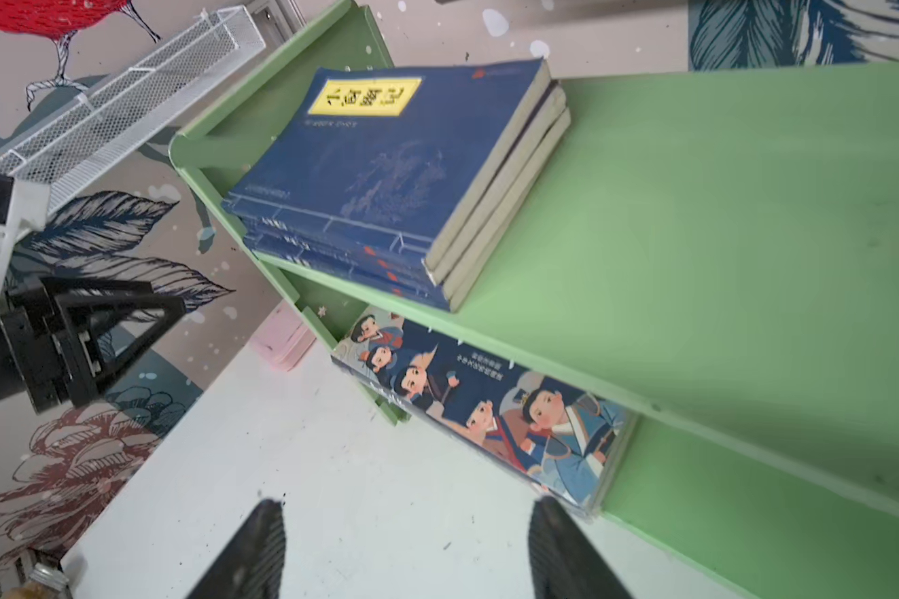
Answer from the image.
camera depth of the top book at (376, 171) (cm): 25.2
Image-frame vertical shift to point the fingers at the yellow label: up
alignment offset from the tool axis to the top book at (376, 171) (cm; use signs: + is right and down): -1.4, -1.3
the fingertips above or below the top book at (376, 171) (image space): below
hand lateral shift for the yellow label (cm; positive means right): -3.7
